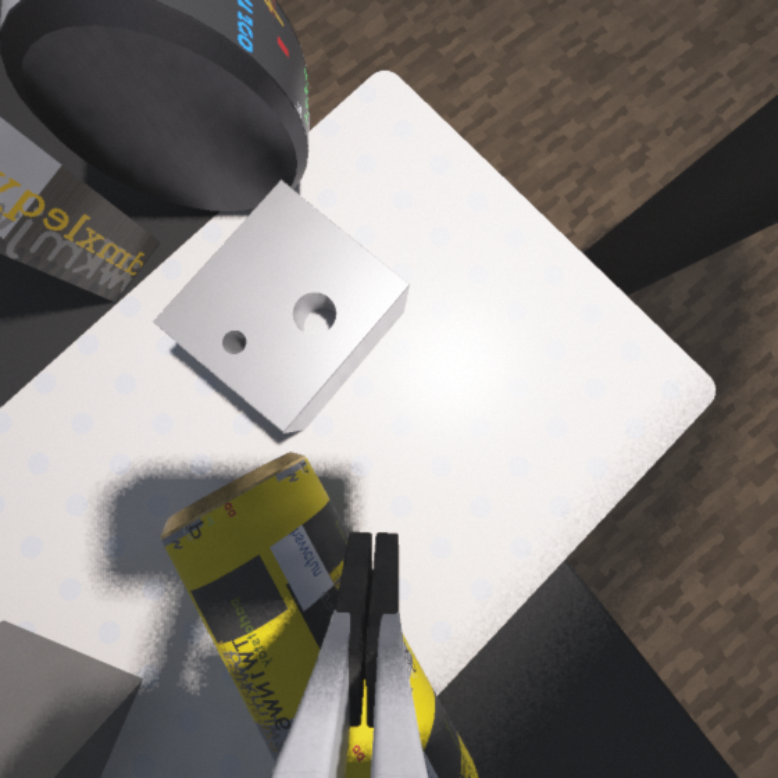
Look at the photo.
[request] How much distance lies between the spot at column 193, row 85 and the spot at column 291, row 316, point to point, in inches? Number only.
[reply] 3
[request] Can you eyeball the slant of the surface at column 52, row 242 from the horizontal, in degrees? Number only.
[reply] 90
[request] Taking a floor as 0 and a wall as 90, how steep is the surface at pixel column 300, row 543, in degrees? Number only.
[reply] 42
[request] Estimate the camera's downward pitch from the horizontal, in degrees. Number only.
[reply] 86
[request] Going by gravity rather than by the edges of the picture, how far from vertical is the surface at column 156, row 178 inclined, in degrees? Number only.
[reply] 0
